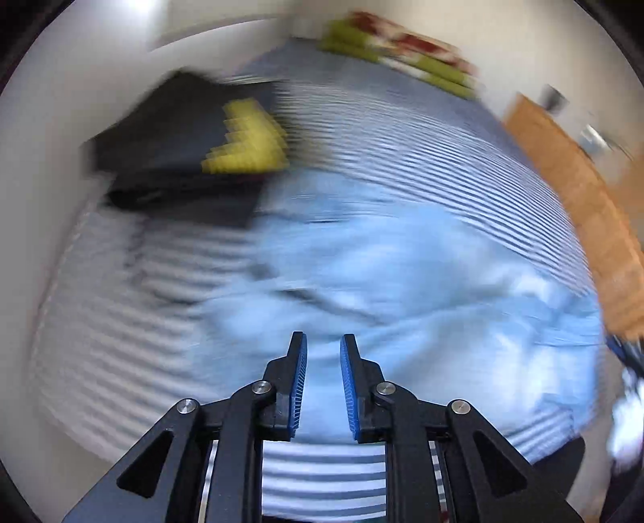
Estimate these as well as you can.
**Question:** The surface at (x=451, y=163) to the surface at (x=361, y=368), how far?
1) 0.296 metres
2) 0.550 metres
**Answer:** 2) 0.550 metres

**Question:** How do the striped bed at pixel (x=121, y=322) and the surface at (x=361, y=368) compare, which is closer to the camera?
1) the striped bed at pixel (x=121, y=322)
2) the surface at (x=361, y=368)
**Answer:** 2) the surface at (x=361, y=368)

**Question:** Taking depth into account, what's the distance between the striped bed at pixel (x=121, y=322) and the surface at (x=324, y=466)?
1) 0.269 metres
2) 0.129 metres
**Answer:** 1) 0.269 metres

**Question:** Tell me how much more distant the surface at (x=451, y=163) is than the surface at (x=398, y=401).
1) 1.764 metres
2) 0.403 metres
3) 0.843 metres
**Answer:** 2) 0.403 metres

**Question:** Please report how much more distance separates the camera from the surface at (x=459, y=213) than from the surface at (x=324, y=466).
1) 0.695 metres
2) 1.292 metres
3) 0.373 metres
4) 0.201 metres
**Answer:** 4) 0.201 metres

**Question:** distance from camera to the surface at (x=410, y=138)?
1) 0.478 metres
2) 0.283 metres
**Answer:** 1) 0.478 metres

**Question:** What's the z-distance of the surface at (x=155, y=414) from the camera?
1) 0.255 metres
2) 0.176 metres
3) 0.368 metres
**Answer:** 2) 0.176 metres

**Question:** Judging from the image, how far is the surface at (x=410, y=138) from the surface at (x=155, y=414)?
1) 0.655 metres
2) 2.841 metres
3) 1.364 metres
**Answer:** 1) 0.655 metres

